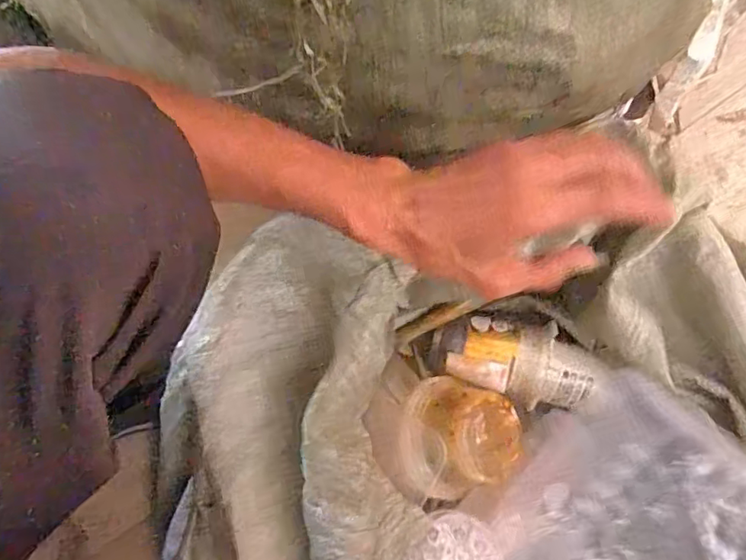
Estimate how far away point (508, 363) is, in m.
0.528
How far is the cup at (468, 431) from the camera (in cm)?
50.5
